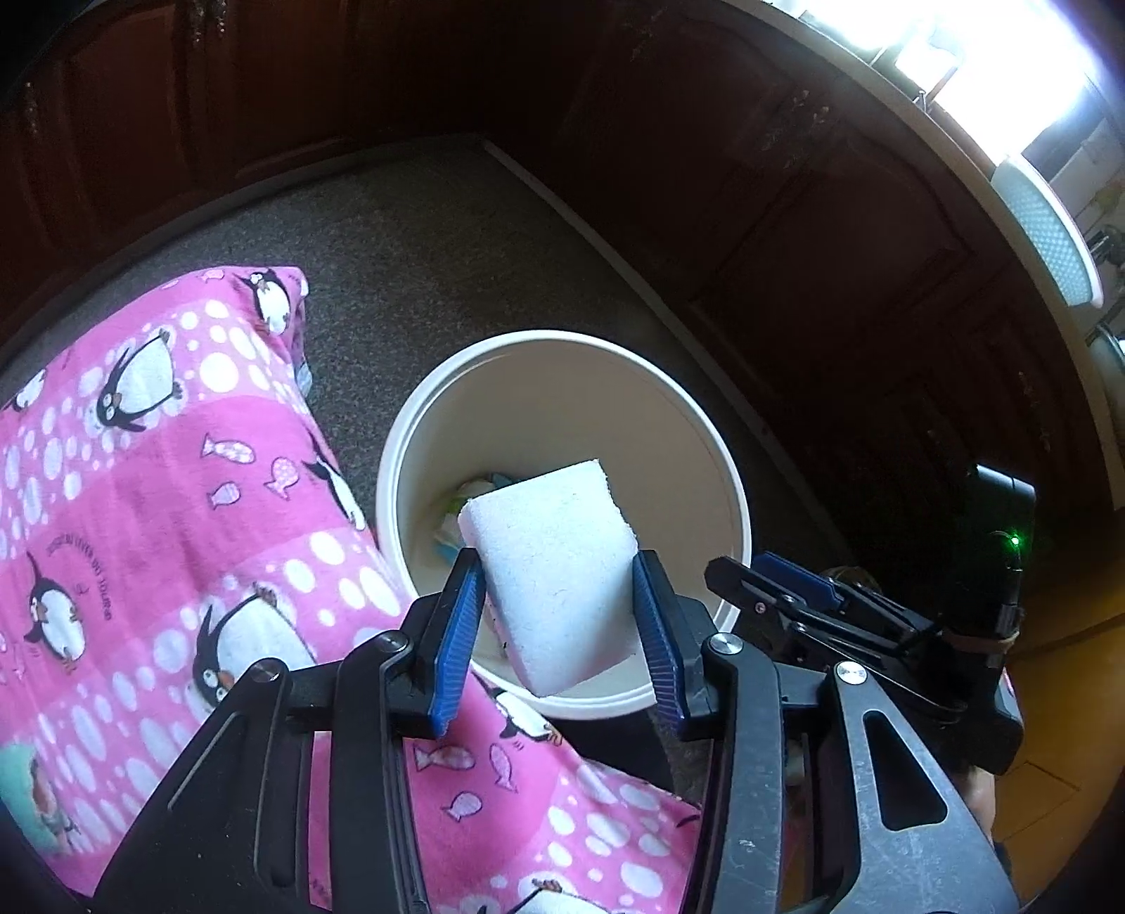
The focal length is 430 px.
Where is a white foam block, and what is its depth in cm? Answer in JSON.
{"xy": [556, 547], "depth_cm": 11.1}
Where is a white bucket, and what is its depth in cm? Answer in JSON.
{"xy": [525, 404], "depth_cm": 37.3}
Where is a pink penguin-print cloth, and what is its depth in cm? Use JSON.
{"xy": [216, 531], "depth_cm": 12.2}
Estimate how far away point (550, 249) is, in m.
1.023
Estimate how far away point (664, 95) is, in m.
0.640
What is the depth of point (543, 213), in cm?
107.7
